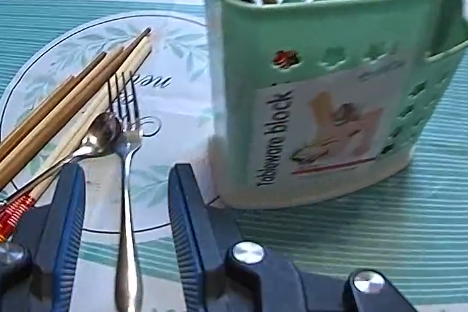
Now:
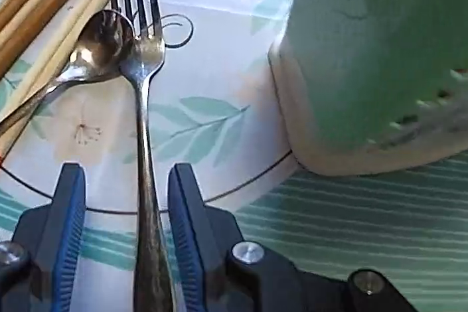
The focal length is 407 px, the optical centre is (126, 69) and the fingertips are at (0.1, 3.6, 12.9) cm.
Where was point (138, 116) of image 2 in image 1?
[123, 176]
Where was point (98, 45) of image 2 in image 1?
[100, 133]
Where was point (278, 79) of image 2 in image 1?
[212, 154]
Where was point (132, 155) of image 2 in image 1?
[118, 199]
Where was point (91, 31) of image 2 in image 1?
[96, 125]
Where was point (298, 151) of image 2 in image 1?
[224, 195]
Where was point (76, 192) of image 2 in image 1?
[75, 195]
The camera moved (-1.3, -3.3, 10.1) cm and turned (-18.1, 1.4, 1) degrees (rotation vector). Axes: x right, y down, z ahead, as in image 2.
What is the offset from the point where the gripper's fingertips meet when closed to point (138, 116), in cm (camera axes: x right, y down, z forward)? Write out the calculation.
In image 1: (123, 176)
Lens distortion: small
Corrected for the turn = (123, 176) rotated by (18.1, -1.4, -1) degrees = (114, 45)
Parallax in y = 45 − 116 = -71 px
Pixels from centre = 45 − 69 = -24 px
Depth = (focal length × move down − pixels from centre × move ahead) / parallax = (407 × (-3.3) − (-24) × 10.1) / (-71) = (-1343.1 − (-242.4)) / (-71) = -1100.7 / (-71) = 15.5 cm
Right of the camera = (x − centre x) × depth / focal length = (138 − 126) × 15.5 / 407 = 0.5 cm
Down from the camera = (y − centre y) × depth / focal length = (116 − 69) × 15.5 / 407 = 1.8 cm
Offset = (right, down, depth) − fingertips = (0.5, 1.8, 15.5) − (0.1, 3.6, 12.9) = (0.4, -1.8, 2.6) cm
Would closing now pinch that exact spot? no
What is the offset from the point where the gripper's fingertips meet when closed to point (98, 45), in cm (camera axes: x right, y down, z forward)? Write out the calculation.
In image 1: (100, 133)
Lens distortion: small
Corrected for the turn = (100, 133) rotated by (18.1, -1.4, -1) degrees = (90, 4)
Parallax in y = 4 − 45 = -41 px
Pixels from centre = 4 − 69 = -65 px
Depth = (focal length × move down − pixels from centre × move ahead) / parallax = (407 × (-3.3) − (-65) × 10.1) / (-41) = (-1343.1 − (-656.5)) / (-41) = -686.6 / (-41) = 16.7 cm
Right of the camera = (x − centre x) × depth / focal length = (98 − 126) × 16.7 / 407 = -1.1 cm
Down from the camera = (y − centre y) × depth / focal length = (45 − 69) × 16.7 / 407 = -1.0 cm
Offset = (right, down, depth) − fingertips = (-1.1, -1.0, 16.7) − (0.1, 3.6, 12.9) = (-1.2, -4.6, 3.8) cm
Would closing now pinch that exact spot? no
